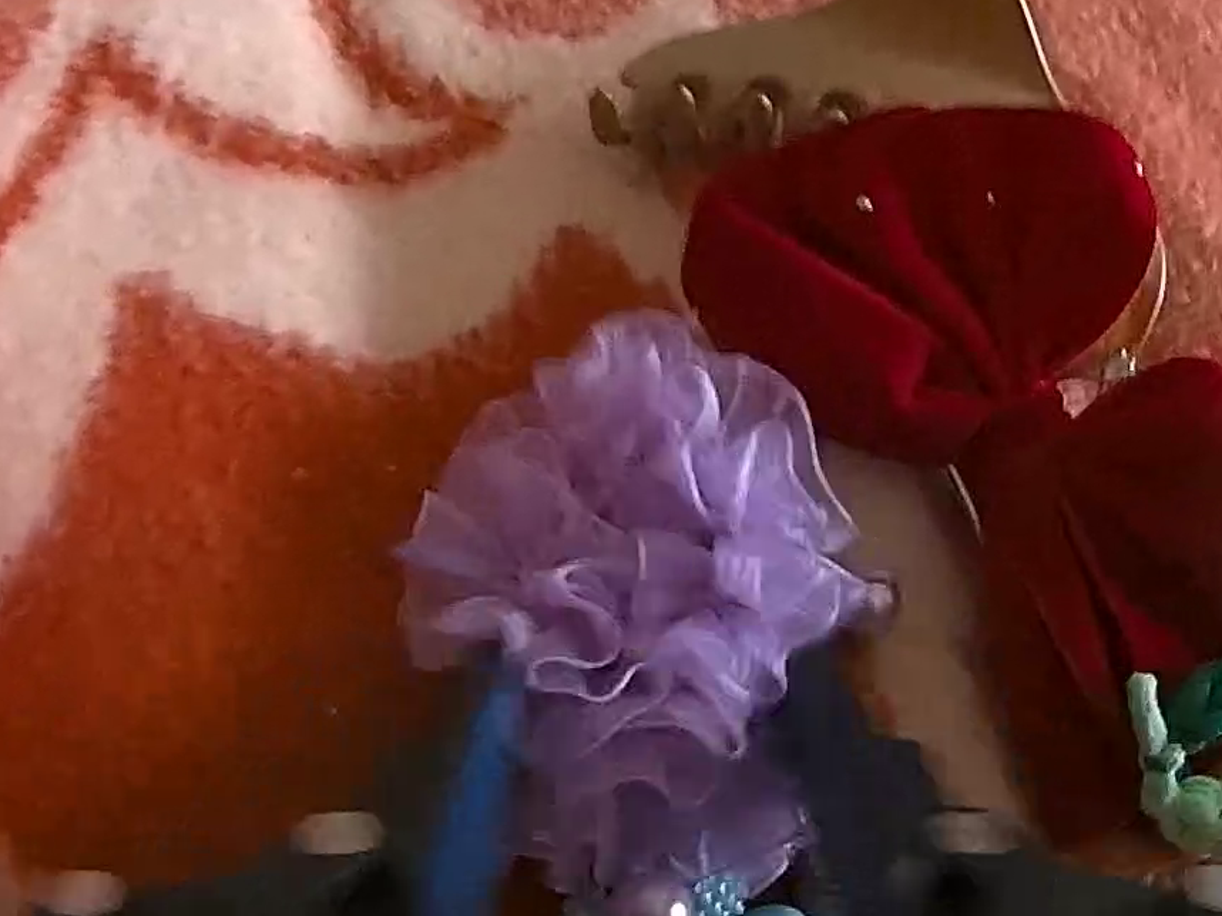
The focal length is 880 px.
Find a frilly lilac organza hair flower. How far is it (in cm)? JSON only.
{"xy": [640, 527], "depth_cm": 11.3}
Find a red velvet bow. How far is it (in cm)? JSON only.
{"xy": [925, 269], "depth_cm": 13.7}
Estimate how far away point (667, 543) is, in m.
0.110
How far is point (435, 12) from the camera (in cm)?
19.6
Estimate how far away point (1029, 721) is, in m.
0.128
